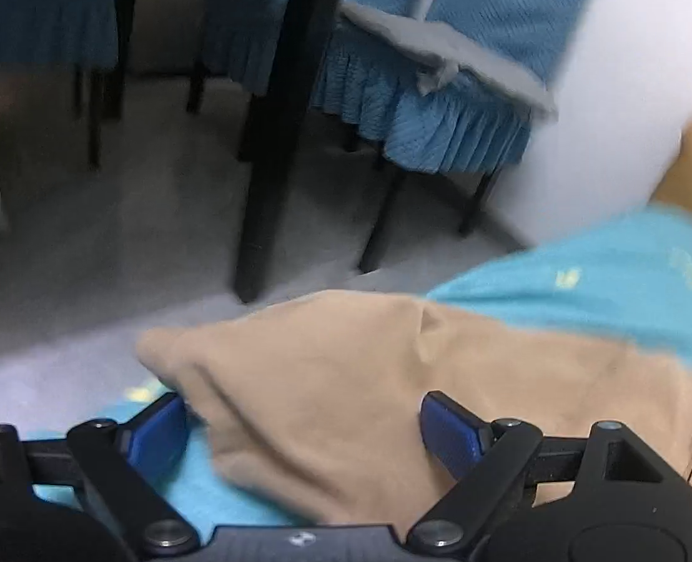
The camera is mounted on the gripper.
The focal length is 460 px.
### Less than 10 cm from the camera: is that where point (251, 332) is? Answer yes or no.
No.

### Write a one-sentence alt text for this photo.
A robot gripper hovers over a piece of soft fabric, with skirted chairs in the background.

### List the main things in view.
Tan cloth, teal fabric, covered chairs, dark table leg, gripper

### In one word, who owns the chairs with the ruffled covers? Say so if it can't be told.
Unknown

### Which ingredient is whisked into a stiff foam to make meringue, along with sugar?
Egg whites

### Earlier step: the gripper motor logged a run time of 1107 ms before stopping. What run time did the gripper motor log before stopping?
1107 ms

